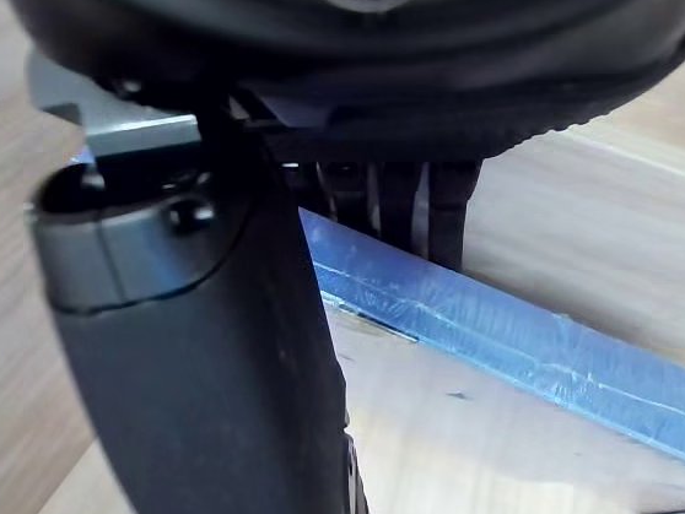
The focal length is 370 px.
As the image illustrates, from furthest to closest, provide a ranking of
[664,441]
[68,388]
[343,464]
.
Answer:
[68,388] → [664,441] → [343,464]

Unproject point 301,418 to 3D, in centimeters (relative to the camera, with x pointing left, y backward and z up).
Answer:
(0.7, -6.3, -2.7)

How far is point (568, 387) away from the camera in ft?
0.392

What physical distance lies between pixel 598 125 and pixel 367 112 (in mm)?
95

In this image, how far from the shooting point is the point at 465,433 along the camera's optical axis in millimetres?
294

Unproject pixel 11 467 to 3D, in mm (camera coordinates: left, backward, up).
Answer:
(255, -286, -163)

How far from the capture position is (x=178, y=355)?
51 millimetres

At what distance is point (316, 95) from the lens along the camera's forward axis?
55 mm

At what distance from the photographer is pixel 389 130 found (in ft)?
0.220

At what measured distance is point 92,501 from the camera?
34.4 centimetres

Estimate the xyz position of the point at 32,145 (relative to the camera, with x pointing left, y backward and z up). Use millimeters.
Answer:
(186, -226, 67)

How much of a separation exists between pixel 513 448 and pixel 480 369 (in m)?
0.217

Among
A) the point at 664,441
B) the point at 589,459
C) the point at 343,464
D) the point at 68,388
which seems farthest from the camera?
the point at 68,388

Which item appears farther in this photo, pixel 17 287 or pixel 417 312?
pixel 17 287

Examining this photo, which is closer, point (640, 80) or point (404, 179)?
point (640, 80)

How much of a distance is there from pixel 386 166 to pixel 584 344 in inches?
3.38

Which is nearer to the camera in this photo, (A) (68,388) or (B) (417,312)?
(B) (417,312)

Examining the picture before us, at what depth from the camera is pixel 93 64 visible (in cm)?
4.9

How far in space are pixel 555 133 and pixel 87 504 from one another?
0.458 m

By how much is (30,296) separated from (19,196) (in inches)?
2.89

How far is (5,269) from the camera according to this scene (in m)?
0.239

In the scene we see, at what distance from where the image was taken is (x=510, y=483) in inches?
14.18

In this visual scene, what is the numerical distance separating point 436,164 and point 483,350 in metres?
0.061
